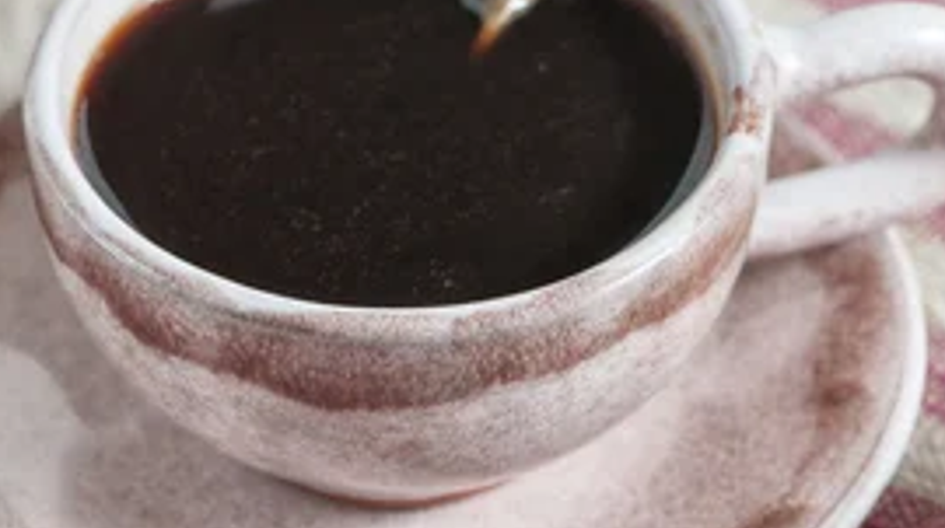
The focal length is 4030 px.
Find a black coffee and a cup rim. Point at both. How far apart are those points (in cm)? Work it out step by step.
Black coffee: at (386, 124), depth ≈ 53.7 cm
Cup rim: at (379, 316), depth ≈ 50.3 cm
Offset in the image plane ≈ 2.6 cm
Depth offset = 53.7 - 50.3 = 3.4 cm
Distance = √(offset in the image plane² + depth offset²) = √(2.6² + 3.4²) = 4.3 cm
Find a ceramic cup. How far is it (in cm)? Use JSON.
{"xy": [523, 340], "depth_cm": 50.8}
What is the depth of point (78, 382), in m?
0.561
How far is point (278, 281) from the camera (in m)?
0.516
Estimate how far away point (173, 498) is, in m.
0.546
